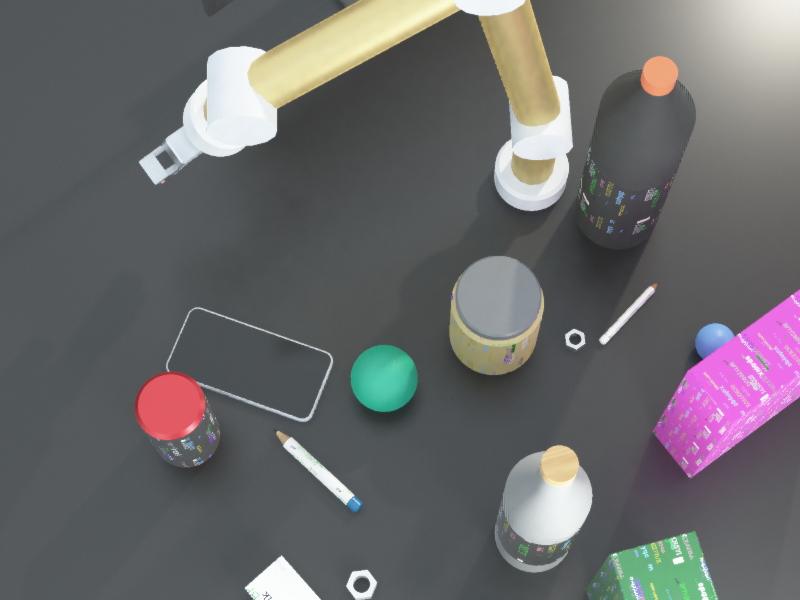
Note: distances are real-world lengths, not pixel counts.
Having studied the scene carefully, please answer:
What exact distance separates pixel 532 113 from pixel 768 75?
0.37 meters

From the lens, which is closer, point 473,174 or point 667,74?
point 667,74

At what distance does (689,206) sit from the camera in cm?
161.0

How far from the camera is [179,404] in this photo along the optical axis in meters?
1.42

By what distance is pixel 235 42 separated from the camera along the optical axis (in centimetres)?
168.1

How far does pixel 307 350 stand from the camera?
1.55 m

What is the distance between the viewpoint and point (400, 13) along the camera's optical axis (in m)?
1.22

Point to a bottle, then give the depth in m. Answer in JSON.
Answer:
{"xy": [634, 154], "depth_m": 1.378}

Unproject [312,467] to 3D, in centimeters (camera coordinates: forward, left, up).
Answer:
(151.0, 8.7, -16.6)

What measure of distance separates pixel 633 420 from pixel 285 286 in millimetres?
383

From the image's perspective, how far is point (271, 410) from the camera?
1536 mm

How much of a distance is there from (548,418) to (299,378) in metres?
0.26

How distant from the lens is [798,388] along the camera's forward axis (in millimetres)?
1446

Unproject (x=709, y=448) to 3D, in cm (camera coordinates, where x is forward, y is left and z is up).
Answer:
(140.4, -28.5, -13.7)

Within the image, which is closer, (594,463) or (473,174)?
(594,463)

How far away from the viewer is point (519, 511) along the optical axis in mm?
1304

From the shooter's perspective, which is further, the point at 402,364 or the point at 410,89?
the point at 410,89

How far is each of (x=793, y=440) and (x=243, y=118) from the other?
0.66 m
